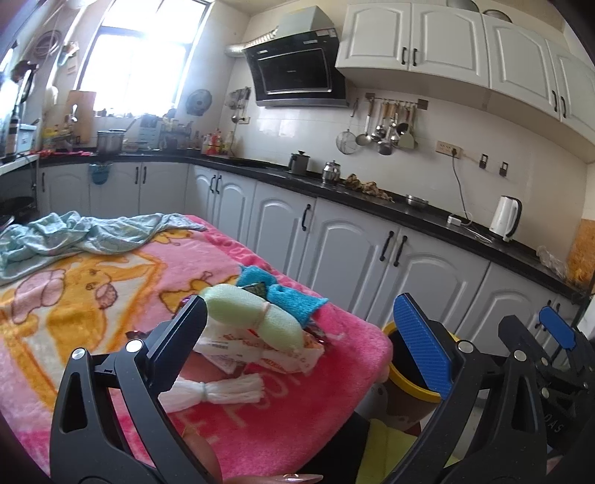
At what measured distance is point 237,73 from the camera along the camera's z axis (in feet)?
6.711

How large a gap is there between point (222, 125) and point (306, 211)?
1799mm

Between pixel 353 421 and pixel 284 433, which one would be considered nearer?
pixel 284 433

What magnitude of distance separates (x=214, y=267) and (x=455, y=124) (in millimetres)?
1469

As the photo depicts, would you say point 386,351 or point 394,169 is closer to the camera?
point 386,351

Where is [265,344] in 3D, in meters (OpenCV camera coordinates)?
(-0.040, 0.133, 0.260)

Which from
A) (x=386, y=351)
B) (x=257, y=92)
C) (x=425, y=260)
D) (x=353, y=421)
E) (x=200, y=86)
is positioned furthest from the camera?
(x=200, y=86)

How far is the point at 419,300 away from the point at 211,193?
1431mm

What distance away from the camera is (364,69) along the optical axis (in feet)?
3.380

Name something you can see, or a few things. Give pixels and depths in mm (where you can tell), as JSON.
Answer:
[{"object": "light blue cloth", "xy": [74, 234]}, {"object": "pink blanket", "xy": [112, 298], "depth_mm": 296}, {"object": "black counter", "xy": [409, 216], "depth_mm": 783}, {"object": "blue rag", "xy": [294, 298], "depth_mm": 339}, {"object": "pale green rolled cloth", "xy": [253, 316], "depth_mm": 240}, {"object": "white tied tassel", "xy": [219, 391], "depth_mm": 196}]

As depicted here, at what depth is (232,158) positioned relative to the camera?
1528 millimetres

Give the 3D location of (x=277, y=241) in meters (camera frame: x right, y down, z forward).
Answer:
(-0.106, 0.026, 1.209)

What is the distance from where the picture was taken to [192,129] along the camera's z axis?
2.015m

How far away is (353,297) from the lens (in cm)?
98.5

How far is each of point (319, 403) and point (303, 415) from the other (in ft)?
0.095

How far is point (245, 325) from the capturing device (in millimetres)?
238

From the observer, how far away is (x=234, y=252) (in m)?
0.611

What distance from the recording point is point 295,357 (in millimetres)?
256
